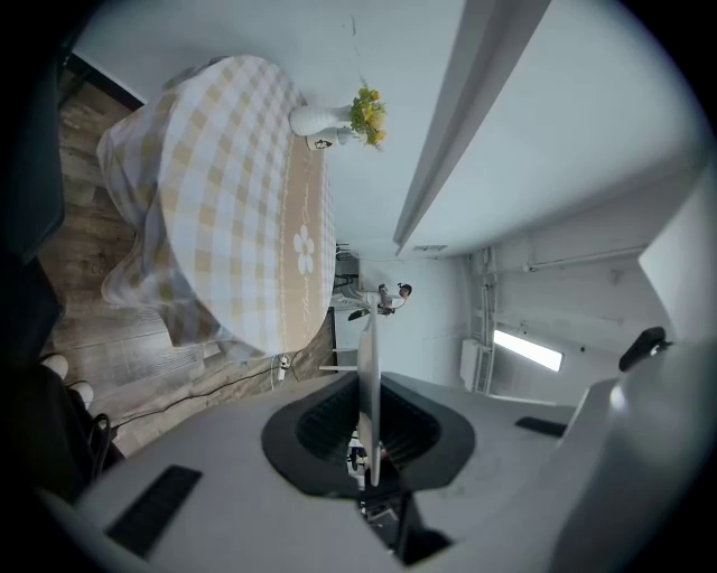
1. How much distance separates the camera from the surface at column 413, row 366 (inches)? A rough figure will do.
125 inches
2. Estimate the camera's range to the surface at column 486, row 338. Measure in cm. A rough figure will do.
260 centimeters
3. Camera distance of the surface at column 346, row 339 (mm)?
3174 millimeters
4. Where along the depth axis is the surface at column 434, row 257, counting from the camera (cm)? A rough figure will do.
318 centimeters
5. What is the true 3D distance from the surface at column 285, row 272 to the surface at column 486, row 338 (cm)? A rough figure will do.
347 centimeters
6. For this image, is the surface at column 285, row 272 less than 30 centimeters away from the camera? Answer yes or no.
no
